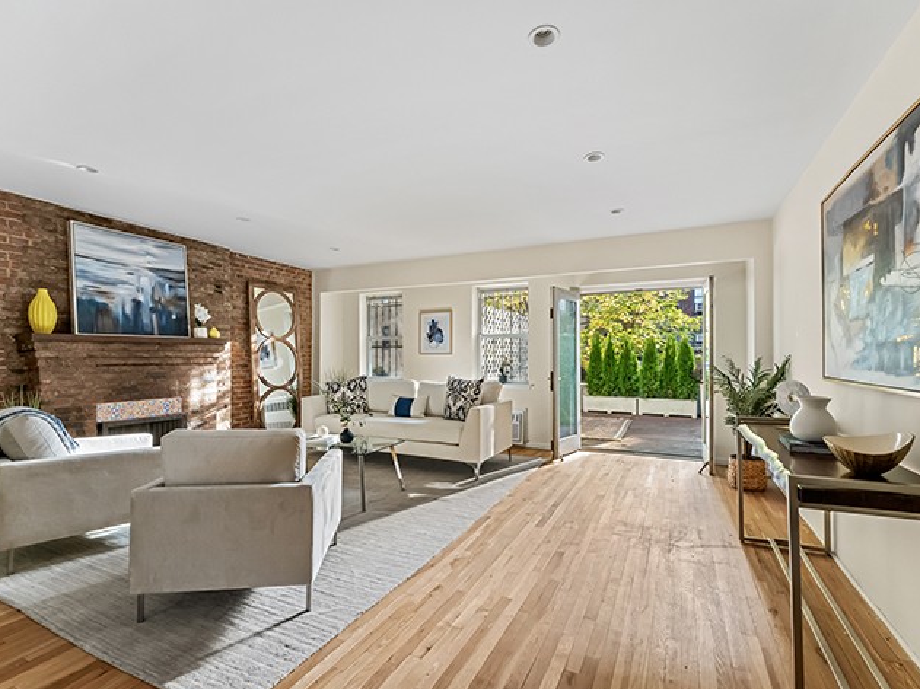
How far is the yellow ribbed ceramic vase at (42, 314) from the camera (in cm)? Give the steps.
Opposite edges: (42, 288), (42, 334)
Physical size: about 38.4 cm
Apparent size = 334 - 288 = 46 px
Focal length: about 470 px
Distance = focal length * physical size / apparent size = 470 * 38.4 / 46 = 392.3 cm
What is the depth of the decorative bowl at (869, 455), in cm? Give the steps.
Opposite edges: (824, 441), (914, 438)
Physical size: about 31.9 cm
Apparent size = sqrt((914 - 824)^2 + (441 - 438)^2) = 90 px
Distance = focal length * physical size / apparent size = 470 * 31.9 / 90 = 166.6 cm
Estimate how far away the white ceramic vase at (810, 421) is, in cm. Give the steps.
Opposite edges: (788, 425), (837, 425)
Physical size: about 22.6 cm
Apparent size = 837 - 788 = 49 px
Distance = focal length * physical size / apparent size = 470 * 22.6 / 49 = 216.8 cm
